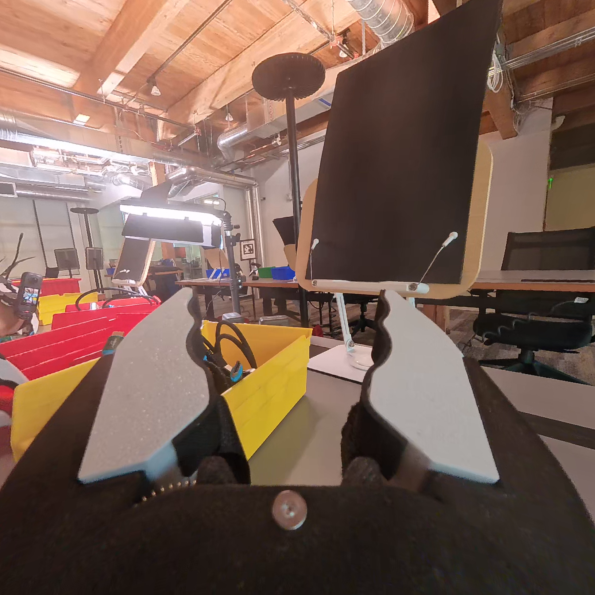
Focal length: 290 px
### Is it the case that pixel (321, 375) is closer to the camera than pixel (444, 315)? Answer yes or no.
Yes

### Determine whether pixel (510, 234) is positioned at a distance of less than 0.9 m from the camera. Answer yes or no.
No

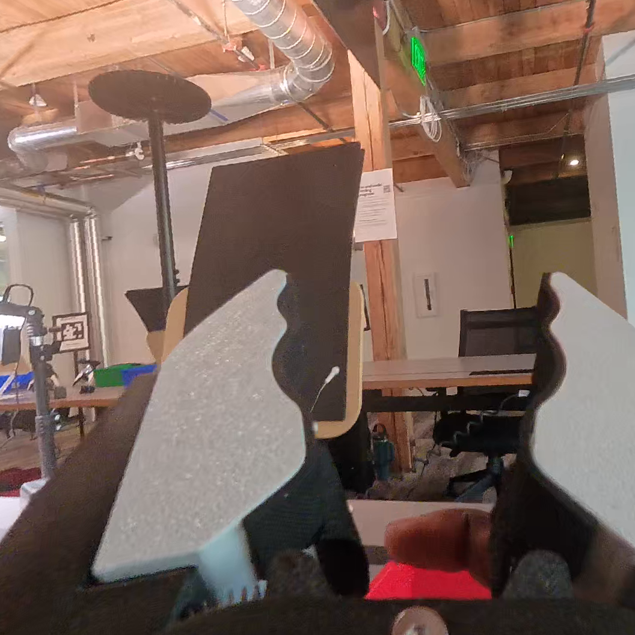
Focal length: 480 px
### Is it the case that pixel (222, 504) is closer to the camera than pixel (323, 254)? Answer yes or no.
Yes

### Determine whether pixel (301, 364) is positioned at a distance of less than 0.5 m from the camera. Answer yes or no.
No

